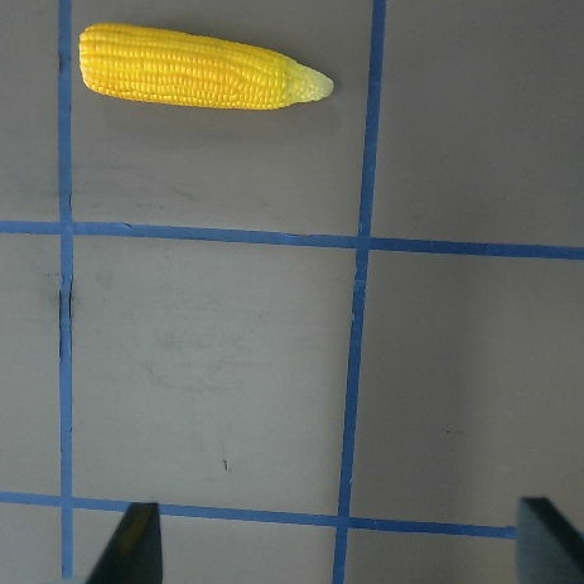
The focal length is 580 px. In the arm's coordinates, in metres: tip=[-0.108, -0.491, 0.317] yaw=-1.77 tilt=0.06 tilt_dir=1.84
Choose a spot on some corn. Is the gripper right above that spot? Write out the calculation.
Corn: pixel (129, 62)
Spot straight below the gripper: (325, 323)
Offset right in the image ≈ -0.138 m
Offset up in the image ≈ 0.194 m
Image right, in the arm's axes = (cos(yaw), sin(yaw)) = (cos(-1.77), sin(-1.77)) = (-0.198, -0.980)
Image up, in the arm's axes = (-sin(yaw), cos(yaw)) = (0.980, -0.198)
Move = offset right * image right + offset up * image up = -0.138 * (-0.198, -0.980) + 0.194 * (0.980, -0.198) = (0.217, 0.097) m
Goal = tip + move = (-0.108, -0.491) + (0.217, 0.097) = (0.109, -0.394) m
Length of the move = sqrt(0.217^2 + 0.097^2) = 0.238 m
Lined up (within 0.02 m)? 0.238 >= 0.02, so no
